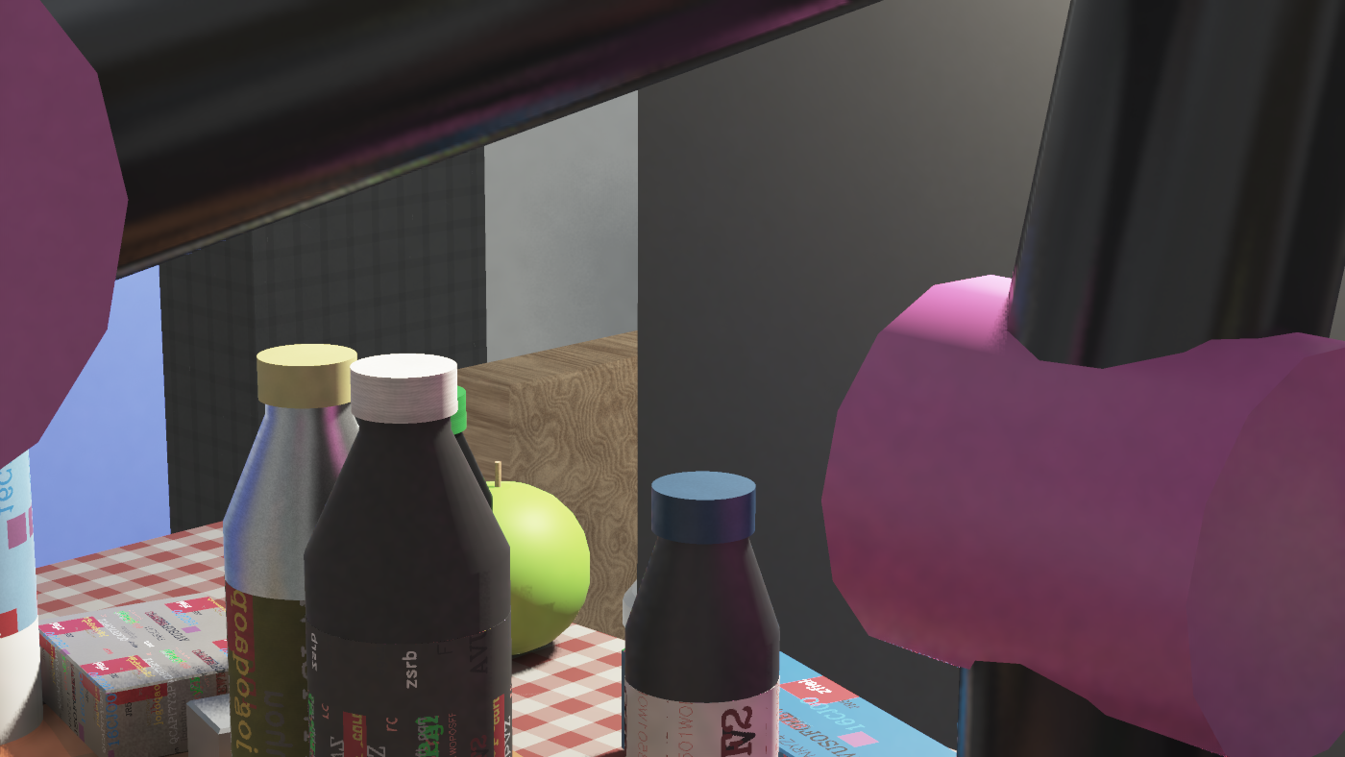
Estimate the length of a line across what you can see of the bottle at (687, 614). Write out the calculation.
Real span ≈ 4.2 cm
Edges: (629, 614), (774, 614)
Span in the image = 774 − 629 = 145 px
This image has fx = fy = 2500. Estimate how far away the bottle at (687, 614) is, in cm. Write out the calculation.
Distance from the camera = focal length × real span ÷ span in the image = 2500 × 4.2 ÷ 145 = 72.4 cm
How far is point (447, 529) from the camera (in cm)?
69.4
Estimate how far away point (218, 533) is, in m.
1.160
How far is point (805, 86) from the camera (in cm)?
126.8
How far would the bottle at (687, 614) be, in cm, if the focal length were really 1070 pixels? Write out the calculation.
Distance from the camera = focal length × real span ÷ span in the image = 1070 × 4.2 ÷ 145 = 31.0 cm
